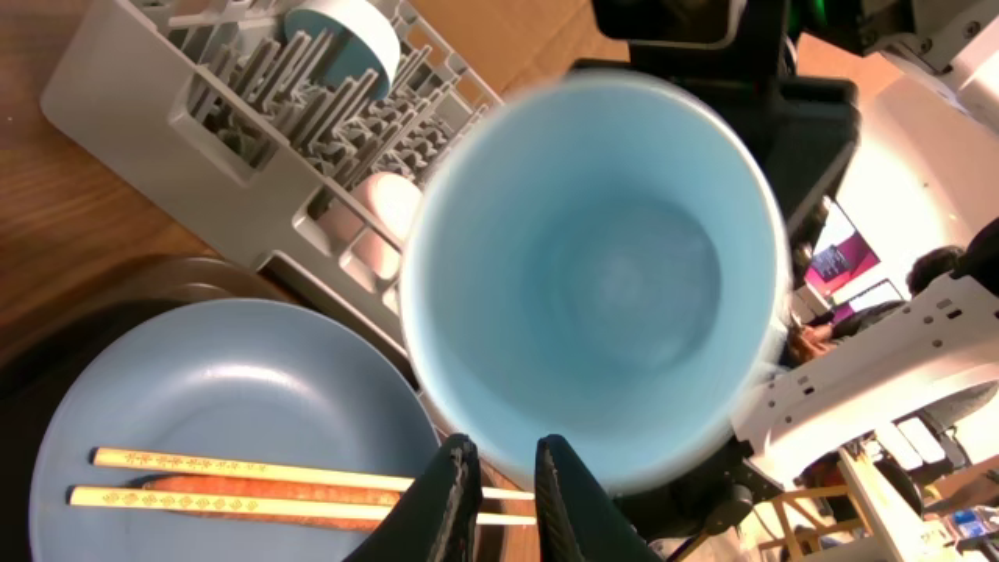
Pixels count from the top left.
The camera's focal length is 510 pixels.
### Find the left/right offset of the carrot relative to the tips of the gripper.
14.6 cm to the left, approximately.

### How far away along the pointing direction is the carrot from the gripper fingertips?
Close to 10.1 cm.

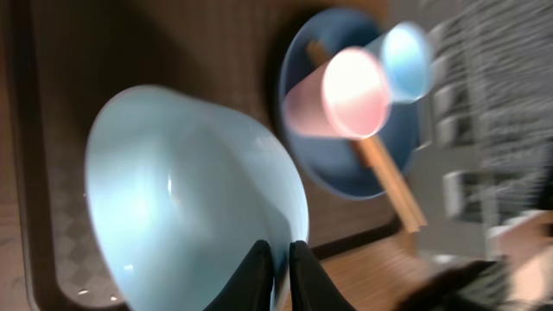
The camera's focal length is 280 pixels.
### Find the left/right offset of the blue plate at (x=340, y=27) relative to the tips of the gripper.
7.0 cm to the right, approximately.

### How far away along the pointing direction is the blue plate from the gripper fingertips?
Close to 27.6 cm.

